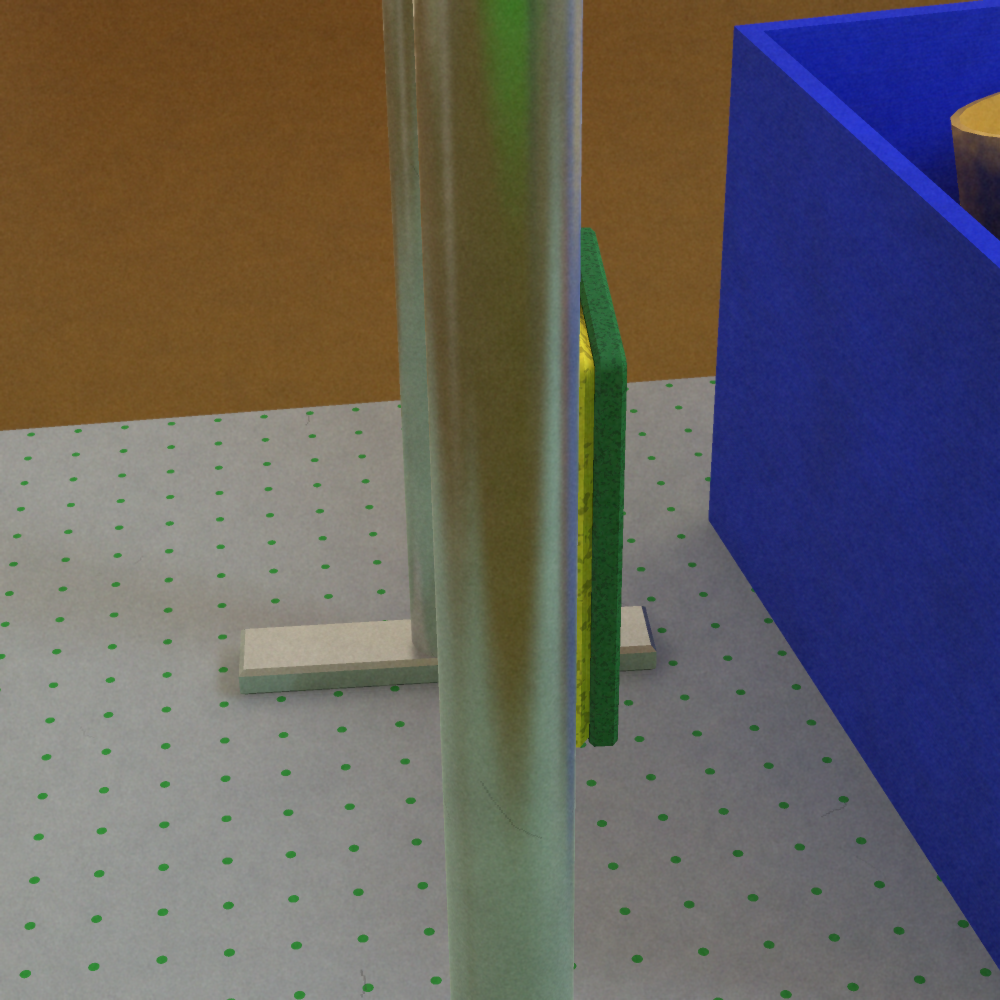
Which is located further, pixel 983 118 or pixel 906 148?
pixel 906 148

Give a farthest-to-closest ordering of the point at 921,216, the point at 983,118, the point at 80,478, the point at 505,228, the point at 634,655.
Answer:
the point at 80,478, the point at 634,655, the point at 983,118, the point at 921,216, the point at 505,228

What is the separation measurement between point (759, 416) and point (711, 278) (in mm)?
2111

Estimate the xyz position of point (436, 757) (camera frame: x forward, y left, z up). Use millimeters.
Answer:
(719, 23, -94)

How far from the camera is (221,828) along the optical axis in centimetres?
68.9

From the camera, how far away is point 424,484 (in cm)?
71.0

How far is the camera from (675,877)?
66.5 centimetres

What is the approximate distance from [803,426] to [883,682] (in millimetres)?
101

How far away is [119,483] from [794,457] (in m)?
0.317

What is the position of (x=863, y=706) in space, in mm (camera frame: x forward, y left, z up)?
(708, -131, -74)

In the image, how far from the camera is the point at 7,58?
3.671 meters

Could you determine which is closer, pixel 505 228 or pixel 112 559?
pixel 505 228

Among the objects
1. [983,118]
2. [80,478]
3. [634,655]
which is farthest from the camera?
[80,478]

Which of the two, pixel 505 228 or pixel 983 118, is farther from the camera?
pixel 983 118

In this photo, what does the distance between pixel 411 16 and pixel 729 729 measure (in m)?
0.287

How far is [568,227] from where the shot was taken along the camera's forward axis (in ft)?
1.069

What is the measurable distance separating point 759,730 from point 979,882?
0.392 ft

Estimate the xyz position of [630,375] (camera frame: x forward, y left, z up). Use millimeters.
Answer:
(2608, -173, 165)

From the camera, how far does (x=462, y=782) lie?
387 mm

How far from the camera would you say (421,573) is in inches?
28.84

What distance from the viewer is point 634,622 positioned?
768mm

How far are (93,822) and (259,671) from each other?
0.293 ft

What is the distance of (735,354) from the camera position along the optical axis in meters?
0.785
